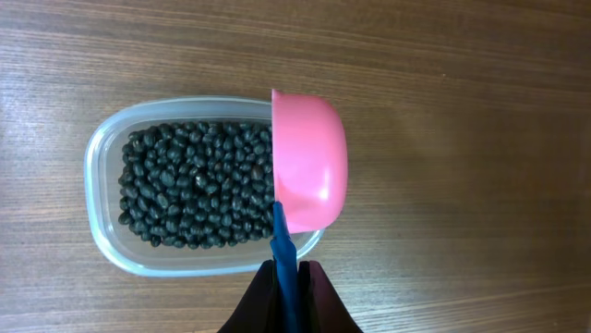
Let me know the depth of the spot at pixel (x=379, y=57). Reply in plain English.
Seen from the camera, the spot at pixel (x=379, y=57) lies at a depth of 287 mm.
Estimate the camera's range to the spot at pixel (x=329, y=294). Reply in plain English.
The z-distance from the camera to the spot at pixel (x=329, y=294) is 70 mm.
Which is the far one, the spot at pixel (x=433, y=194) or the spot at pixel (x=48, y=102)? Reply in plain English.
Depth comparison of the spot at pixel (x=433, y=194) and the spot at pixel (x=48, y=102): the farther is the spot at pixel (x=433, y=194).
